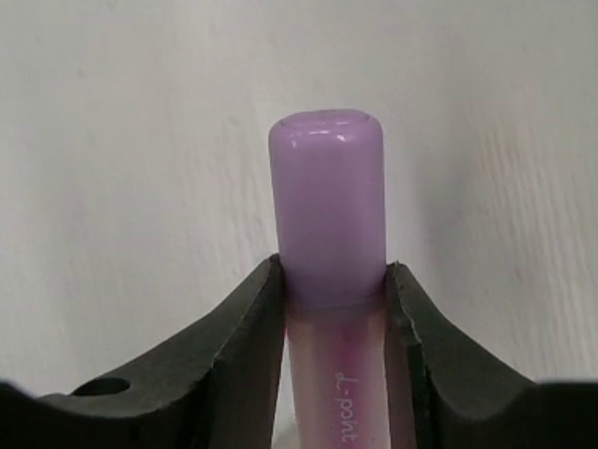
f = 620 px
Query: distance camera the translucent purple plastic marker at pixel [327, 190]
A. 0.064 m B. 0.031 m C. 0.131 m
Result: C.
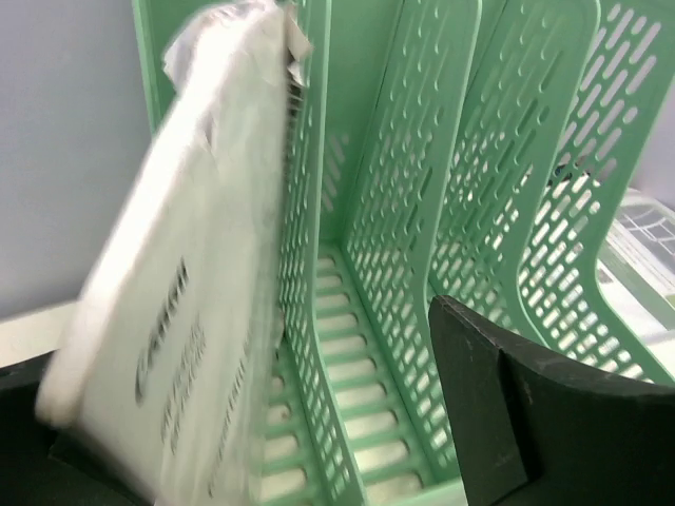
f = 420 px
Query: distance camera pixel [411, 161]
A. 0.079 m B. 0.285 m C. 0.151 m
Result: B.
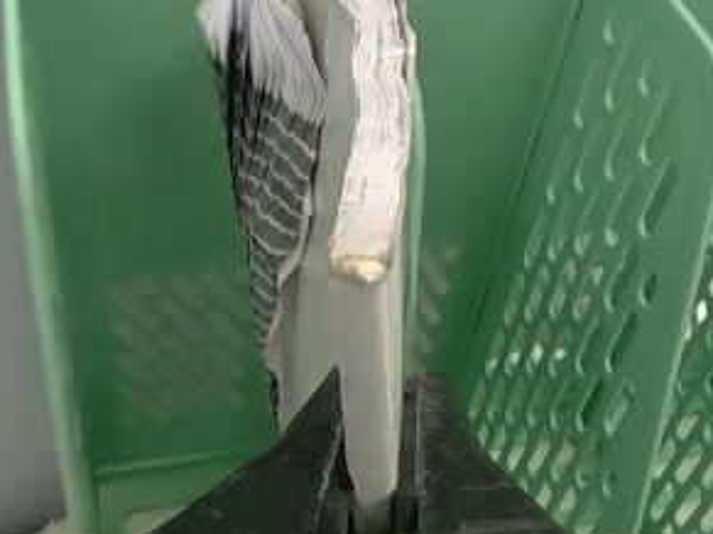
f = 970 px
Query: distance camera pixel [687, 77]
A. 0.120 m B. 0.243 m C. 0.060 m D. 0.490 m
Result: B.
